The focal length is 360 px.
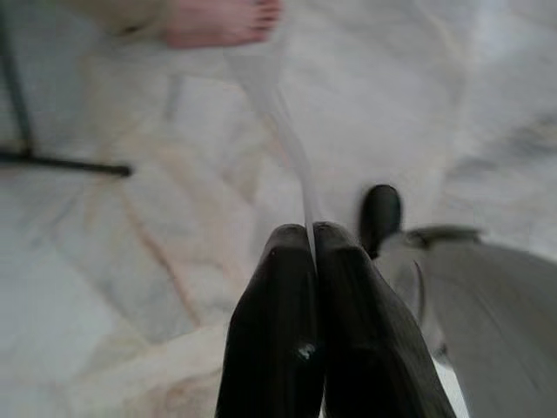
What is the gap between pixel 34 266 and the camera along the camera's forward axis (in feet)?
2.580

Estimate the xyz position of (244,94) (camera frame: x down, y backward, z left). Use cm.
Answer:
(-22.7, -69.5, 7.6)

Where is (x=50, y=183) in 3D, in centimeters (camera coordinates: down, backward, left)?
(-6.3, -82.4, 54.4)

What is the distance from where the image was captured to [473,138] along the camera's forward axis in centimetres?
62.6

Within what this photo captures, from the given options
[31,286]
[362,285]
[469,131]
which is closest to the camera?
[362,285]

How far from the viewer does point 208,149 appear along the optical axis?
704 mm

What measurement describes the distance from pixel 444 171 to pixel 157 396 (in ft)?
2.208

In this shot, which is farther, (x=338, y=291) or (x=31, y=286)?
(x=31, y=286)

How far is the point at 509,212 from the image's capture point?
614 mm

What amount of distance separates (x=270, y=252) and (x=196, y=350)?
66.4 cm

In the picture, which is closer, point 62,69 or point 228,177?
point 228,177

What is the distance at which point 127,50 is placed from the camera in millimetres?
841

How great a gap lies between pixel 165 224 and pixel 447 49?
2.044ft

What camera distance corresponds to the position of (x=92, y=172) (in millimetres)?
699

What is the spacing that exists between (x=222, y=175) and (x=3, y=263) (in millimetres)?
570

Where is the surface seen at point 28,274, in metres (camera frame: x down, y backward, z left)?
(0.143, -0.787, 0.568)

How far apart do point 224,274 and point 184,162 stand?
240 millimetres

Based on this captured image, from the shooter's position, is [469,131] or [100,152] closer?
[469,131]

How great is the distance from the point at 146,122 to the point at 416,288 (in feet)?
2.334

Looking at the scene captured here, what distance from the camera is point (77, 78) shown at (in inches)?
33.60

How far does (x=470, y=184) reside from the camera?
2.038 feet

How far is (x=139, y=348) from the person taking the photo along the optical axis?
0.678 metres

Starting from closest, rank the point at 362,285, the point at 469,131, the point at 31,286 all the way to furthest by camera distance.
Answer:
1. the point at 362,285
2. the point at 469,131
3. the point at 31,286
